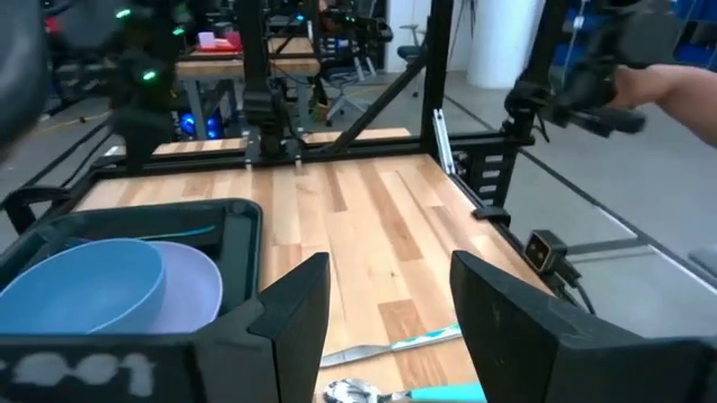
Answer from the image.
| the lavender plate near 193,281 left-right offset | Left 23 cm |
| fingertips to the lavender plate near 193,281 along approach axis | 31 cm |
